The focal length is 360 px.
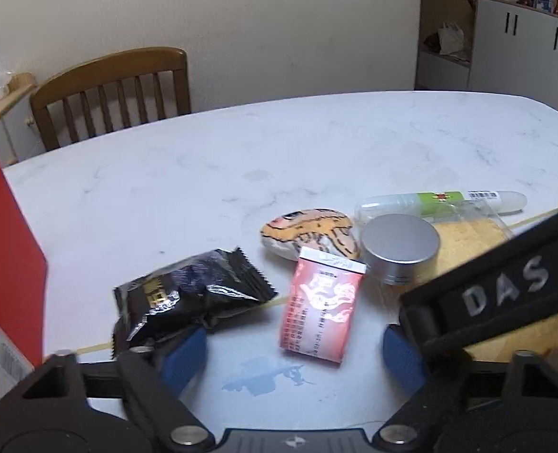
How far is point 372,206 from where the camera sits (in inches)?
8.75

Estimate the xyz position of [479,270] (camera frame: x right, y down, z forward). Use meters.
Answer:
(0.046, 0.010, 0.072)

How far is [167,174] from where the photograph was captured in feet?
0.988

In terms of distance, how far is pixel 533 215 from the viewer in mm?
234

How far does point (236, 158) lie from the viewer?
1.038ft

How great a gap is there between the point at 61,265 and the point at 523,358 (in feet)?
0.860

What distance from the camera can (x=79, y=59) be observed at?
82.2 centimetres

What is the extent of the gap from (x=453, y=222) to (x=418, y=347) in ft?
0.441

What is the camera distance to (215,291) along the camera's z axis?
161mm

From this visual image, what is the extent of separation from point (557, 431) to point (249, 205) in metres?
0.231

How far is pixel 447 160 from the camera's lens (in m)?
0.303

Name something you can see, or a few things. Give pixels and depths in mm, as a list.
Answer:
- red sachet [322, 308]: 146 mm
- black snack packet [189, 299]: 157 mm

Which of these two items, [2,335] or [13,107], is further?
[13,107]

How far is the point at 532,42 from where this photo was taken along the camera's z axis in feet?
5.159

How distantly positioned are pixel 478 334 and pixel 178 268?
0.138 m

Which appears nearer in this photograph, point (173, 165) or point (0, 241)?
point (0, 241)

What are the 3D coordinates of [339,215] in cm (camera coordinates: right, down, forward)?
(3.4, -0.6, 19.8)
